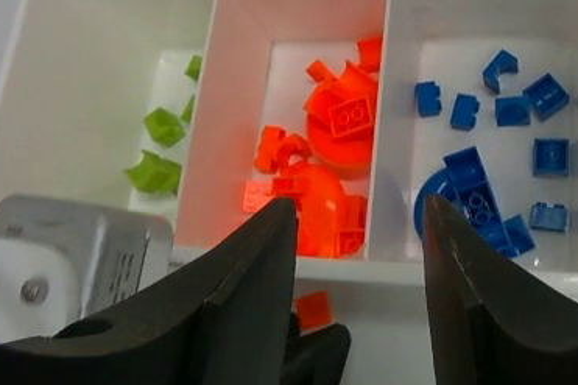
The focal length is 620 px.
If the dark blue lego at x=549, y=97 is tapped gently on its right side as the camera sees it, so it shifts a bit, are the orange lego at x=312, y=307 and the dark blue lego at x=549, y=97 further apart or closer together afterwards?
(A) closer together (B) further apart
=> (A)
Suppose a hand passes sideways just in front of the lens, blocking the orange lego at x=312, y=307 later than the tiny blue brick at x=552, y=151. From which side, right or left, did it enter?
(A) left (B) right
=> (B)
In photo terms, if a rope tied to the dark blue lego at x=549, y=97 is pulled leftwards, does the dark blue lego at x=549, y=97 move away from the centre or toward the centre?
(A) toward the centre (B) away from the centre
=> (A)
